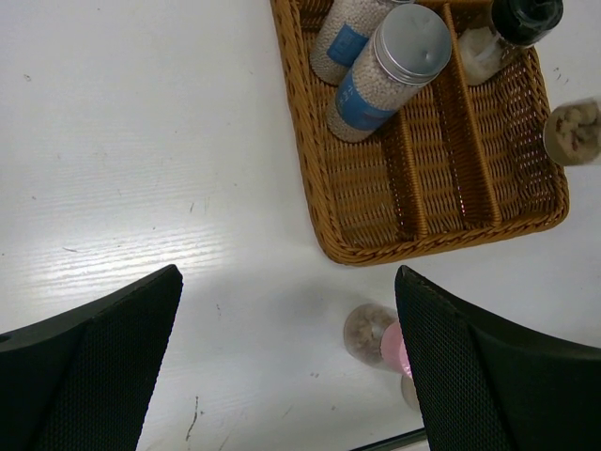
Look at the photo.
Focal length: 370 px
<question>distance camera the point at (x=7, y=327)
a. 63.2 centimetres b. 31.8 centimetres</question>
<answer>b. 31.8 centimetres</answer>
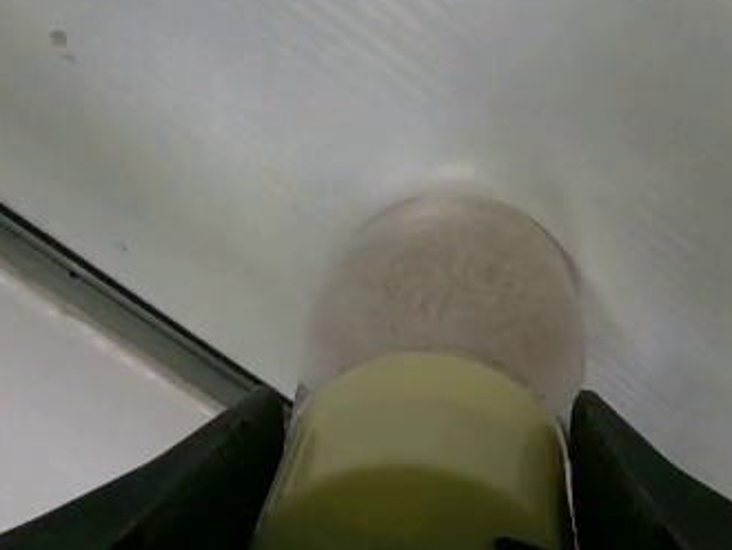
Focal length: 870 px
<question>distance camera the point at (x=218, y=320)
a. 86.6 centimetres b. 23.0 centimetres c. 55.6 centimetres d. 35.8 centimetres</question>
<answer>b. 23.0 centimetres</answer>
